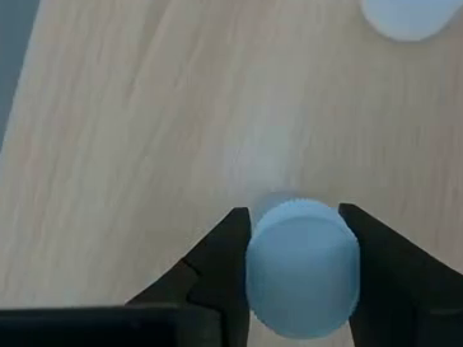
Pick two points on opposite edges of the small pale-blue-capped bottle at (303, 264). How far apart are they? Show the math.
True span ≈ 2.9 cm
Edges: (303, 198), (303, 338)
Span in the image = 338 - 198 = 140 px
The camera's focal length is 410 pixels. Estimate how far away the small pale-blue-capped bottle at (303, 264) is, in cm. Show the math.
Distance = focal length · true span / span in the image = 410 · 2.9 / 140 = 8.5 cm
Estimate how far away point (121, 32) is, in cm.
15.7
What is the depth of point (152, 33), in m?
0.155
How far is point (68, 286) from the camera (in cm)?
15.6
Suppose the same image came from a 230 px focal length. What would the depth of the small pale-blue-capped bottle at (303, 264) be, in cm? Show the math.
Distance = focal length · true span / span in the image = 230 · 2.9 / 140 = 4.8 cm
